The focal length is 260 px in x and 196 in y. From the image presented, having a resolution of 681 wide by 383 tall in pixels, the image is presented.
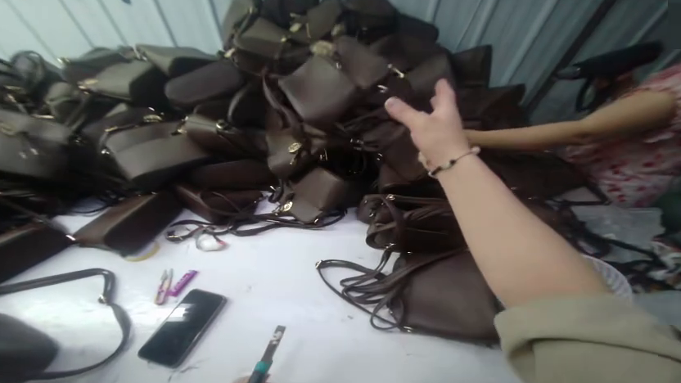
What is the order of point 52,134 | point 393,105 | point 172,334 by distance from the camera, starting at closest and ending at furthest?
point 393,105 < point 172,334 < point 52,134

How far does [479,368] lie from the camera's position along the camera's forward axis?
13.54 inches

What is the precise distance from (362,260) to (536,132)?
0.55m

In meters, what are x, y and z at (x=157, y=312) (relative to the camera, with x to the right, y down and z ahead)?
(-0.356, 0.308, 0.442)

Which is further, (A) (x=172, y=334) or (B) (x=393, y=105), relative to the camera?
(A) (x=172, y=334)

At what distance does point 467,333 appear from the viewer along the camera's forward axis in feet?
1.28

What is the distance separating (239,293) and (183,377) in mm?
191

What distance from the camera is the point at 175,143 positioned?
0.71m

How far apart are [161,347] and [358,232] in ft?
1.60

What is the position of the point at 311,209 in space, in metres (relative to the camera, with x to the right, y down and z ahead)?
(-0.076, 0.062, 0.657)

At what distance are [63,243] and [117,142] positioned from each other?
347mm

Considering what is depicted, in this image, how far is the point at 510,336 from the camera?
0.726ft

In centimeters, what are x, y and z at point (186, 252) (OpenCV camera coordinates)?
(-36.5, 19.0, 57.6)

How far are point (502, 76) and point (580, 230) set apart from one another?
117.8 cm

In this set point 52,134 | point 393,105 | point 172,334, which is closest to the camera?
point 393,105

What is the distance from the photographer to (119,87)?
73.5 centimetres

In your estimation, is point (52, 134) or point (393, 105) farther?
point (52, 134)

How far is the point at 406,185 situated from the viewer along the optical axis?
59.0 cm

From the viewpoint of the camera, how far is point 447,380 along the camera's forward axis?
33.3 cm

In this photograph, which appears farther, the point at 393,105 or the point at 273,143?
the point at 273,143

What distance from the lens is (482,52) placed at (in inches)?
40.91

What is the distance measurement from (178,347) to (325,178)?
20.83 inches

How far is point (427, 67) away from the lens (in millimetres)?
792
